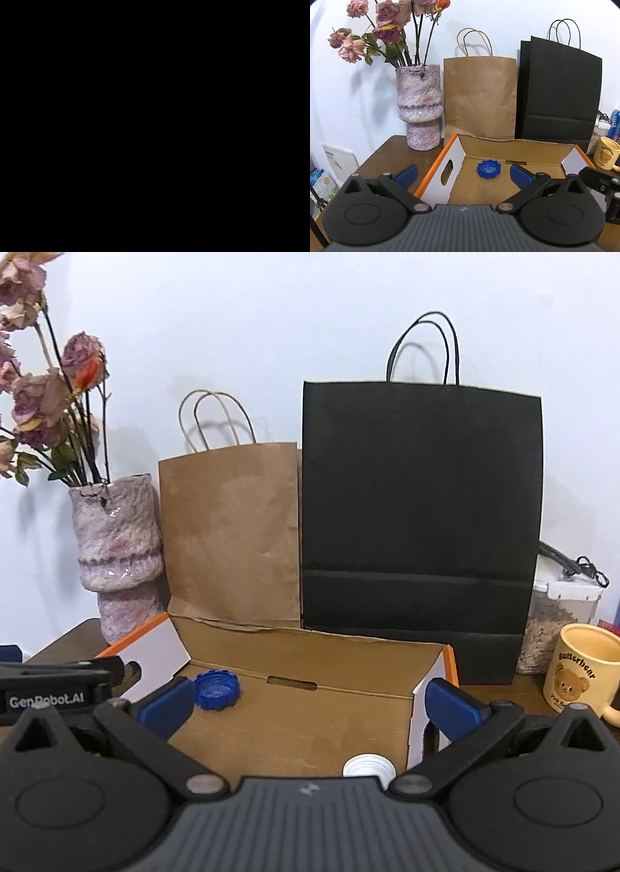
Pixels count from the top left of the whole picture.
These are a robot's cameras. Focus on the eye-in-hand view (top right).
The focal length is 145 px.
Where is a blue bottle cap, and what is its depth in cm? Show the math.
Location: (489, 169)
Edge pixels: (476, 169), (500, 169)
Size in pixels = 500 - 476 = 24 px
Physical size ≈ 5.5 cm
Distance from the camera = focal length * physical size / size in pixels = 145 * 5.5 / 24 = 33.2 cm
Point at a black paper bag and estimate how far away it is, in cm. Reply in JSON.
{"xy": [560, 93], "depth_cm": 30.5}
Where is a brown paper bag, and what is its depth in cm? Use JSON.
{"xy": [480, 97], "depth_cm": 38.2}
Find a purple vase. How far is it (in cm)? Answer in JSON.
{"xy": [420, 108], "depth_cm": 35.5}
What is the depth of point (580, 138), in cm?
33.8
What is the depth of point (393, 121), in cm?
52.2
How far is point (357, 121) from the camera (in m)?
0.546
